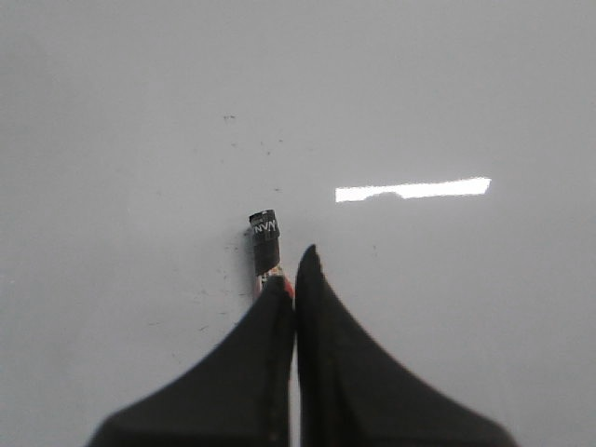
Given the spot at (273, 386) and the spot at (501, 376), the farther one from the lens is the spot at (501, 376).
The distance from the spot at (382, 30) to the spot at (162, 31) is 173 millimeters.
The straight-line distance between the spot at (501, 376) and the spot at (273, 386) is 355 millimeters.
